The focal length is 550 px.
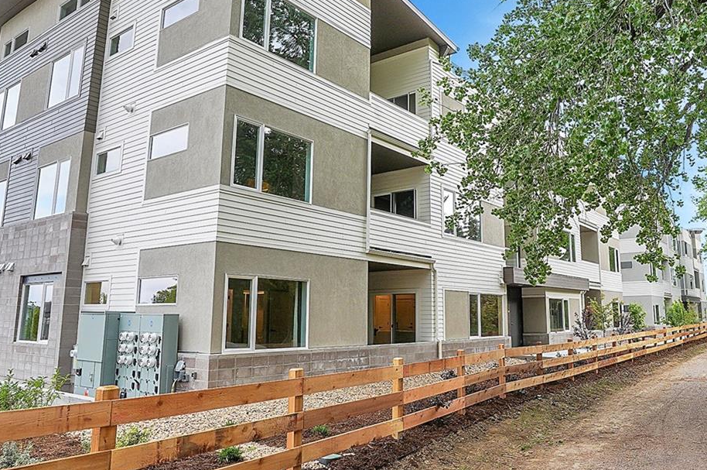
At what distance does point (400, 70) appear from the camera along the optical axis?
1949cm

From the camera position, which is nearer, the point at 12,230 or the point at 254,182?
the point at 254,182

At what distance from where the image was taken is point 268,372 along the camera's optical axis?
12.0 metres

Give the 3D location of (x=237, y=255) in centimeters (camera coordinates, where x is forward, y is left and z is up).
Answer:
(1182, 236, -40)

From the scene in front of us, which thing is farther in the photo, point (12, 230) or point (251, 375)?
point (12, 230)

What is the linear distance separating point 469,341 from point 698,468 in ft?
41.1

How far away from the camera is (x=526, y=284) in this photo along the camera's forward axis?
22.0 meters

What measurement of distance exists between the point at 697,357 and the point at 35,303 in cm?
2309

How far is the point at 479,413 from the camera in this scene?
894cm

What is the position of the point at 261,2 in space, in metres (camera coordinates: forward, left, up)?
(13.05, 2.15, 5.57)

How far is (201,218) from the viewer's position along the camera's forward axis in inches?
464

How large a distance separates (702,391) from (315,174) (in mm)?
10542

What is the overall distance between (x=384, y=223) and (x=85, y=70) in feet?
30.0

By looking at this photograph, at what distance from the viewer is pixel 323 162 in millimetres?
14125

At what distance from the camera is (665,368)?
685 inches

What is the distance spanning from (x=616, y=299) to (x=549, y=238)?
2573cm

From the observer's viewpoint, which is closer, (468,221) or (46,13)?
(468,221)

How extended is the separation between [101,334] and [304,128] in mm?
6363

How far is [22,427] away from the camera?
12.6 ft

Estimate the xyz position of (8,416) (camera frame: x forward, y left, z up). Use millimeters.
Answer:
(3788, 2174, -1141)

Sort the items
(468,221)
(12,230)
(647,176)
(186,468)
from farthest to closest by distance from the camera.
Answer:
(12,230), (468,221), (647,176), (186,468)

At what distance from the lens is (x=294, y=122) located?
13451 millimetres

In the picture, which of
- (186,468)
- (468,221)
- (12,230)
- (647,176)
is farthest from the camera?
(12,230)
